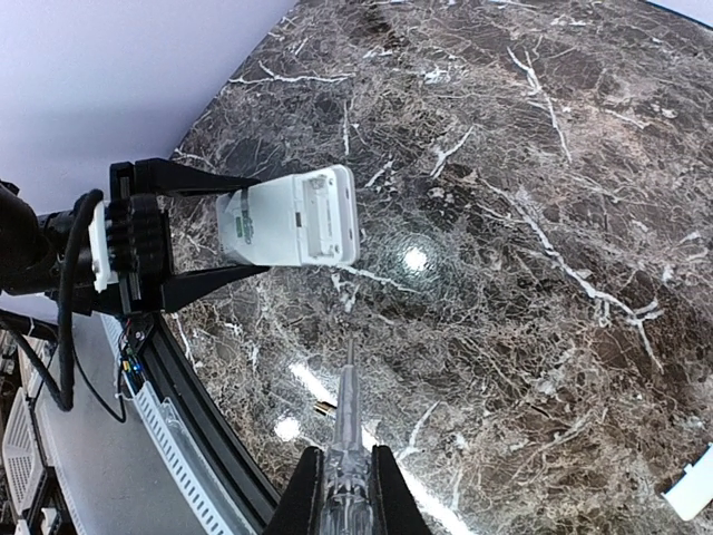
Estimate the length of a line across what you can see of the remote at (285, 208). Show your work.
Actual span: about 5.4 cm
Edge pixels: (283, 176), (290, 266)
Span in the image = sqrt((290 - 283)^2 + (266 - 176)^2) = 90 px
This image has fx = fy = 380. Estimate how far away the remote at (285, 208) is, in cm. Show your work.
Depth = focal length * actual span / span in the image = 380 * 5.4 / 90 = 22.8 cm
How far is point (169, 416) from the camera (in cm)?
43.0
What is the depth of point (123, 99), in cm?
54.8
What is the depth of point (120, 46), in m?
0.495
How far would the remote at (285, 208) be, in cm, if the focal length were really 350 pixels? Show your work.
Depth = focal length * actual span / span in the image = 350 * 5.4 / 90 = 21.0 cm
